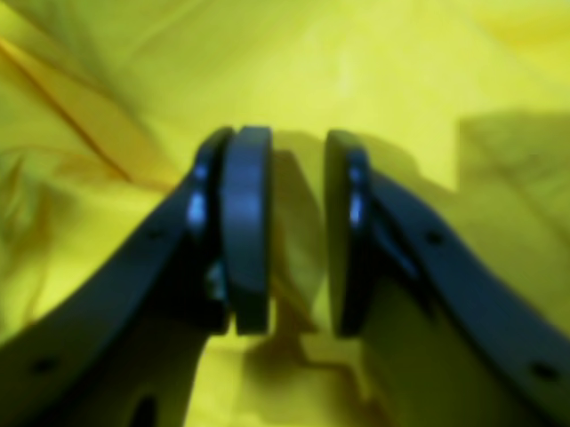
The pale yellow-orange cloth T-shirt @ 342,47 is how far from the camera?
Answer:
13.3 centimetres.
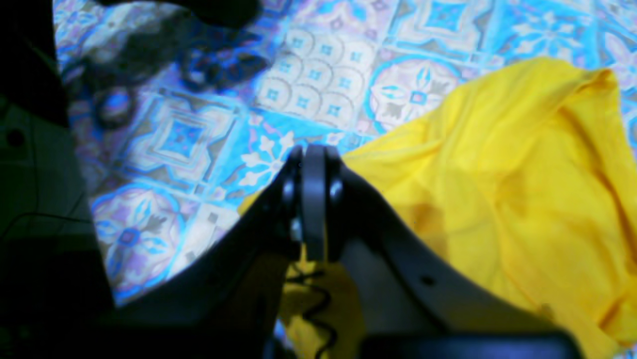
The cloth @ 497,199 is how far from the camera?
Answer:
18.3 centimetres.
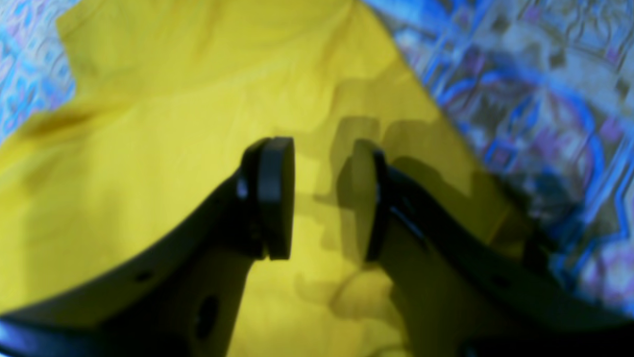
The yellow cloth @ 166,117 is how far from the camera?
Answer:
21.7 centimetres.
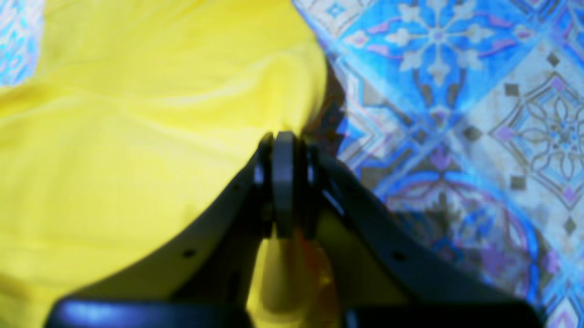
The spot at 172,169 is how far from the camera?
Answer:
15.2 centimetres.
